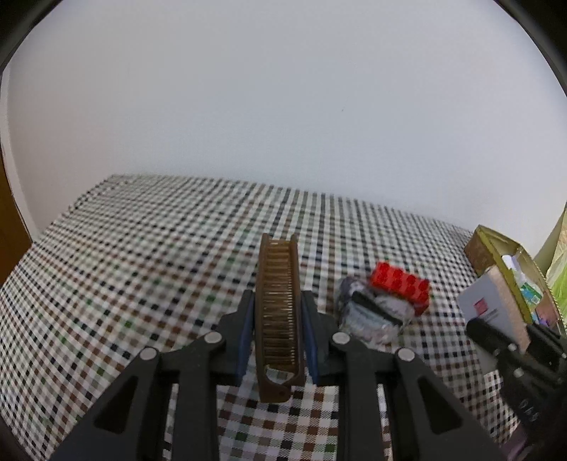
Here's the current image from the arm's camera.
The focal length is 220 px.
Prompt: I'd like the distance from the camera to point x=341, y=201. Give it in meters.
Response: 0.323m

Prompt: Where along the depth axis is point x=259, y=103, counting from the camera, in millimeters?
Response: 265mm

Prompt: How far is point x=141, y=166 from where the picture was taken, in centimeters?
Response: 33.8cm

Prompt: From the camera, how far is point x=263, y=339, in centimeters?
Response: 10.1cm

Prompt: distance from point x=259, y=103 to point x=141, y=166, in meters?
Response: 0.249m

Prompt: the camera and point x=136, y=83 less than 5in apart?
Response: no

